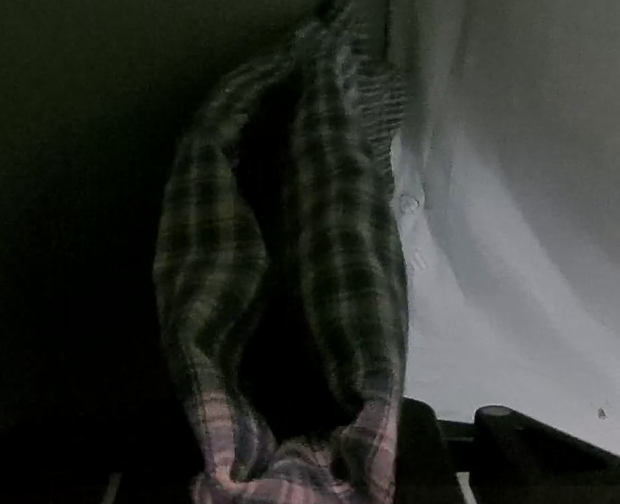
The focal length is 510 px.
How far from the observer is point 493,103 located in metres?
0.442

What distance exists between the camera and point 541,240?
50.9cm

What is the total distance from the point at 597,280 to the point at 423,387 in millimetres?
331

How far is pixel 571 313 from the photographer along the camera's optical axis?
0.552 m

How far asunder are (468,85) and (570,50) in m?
0.110

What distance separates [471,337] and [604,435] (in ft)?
0.986

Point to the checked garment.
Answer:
(291, 240)

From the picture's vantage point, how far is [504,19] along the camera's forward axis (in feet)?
1.245

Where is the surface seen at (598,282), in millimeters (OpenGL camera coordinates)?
(326, -35, -505)

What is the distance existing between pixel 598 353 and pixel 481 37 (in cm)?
42.1

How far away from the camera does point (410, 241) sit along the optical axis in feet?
1.984

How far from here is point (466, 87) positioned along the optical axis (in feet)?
1.467

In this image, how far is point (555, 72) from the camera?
0.382 meters

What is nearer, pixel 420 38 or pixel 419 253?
pixel 420 38

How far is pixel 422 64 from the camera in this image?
45.3cm

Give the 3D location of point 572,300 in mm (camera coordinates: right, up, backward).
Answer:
(309, -57, -537)
